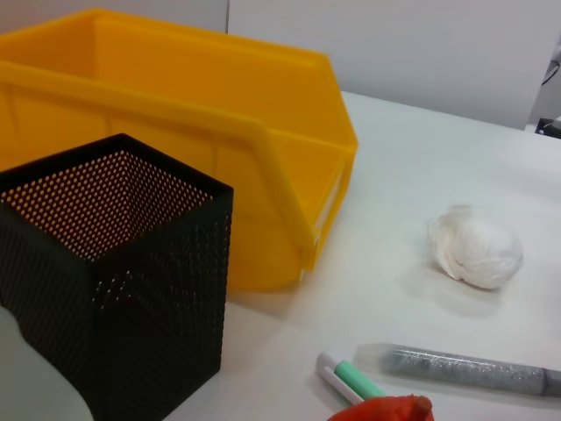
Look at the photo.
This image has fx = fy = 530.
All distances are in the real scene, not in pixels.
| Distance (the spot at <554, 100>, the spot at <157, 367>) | 252.6 cm |
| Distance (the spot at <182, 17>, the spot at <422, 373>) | 50.2 cm |
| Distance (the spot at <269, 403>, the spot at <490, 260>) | 17.1 cm |
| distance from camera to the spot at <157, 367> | 22.9 cm |
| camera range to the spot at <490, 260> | 34.2 cm |
